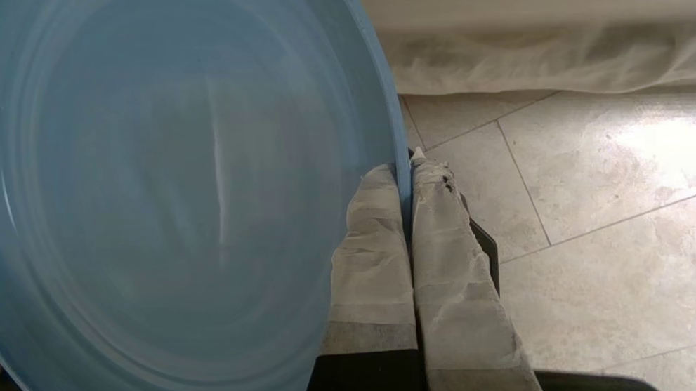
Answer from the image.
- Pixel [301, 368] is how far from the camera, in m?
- Approximately 0.169 metres.
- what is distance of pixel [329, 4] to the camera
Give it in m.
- Approximately 0.136 metres.
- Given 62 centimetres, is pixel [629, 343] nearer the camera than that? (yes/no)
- No.
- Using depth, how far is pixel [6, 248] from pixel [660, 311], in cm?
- Approximately 121.3 centimetres.
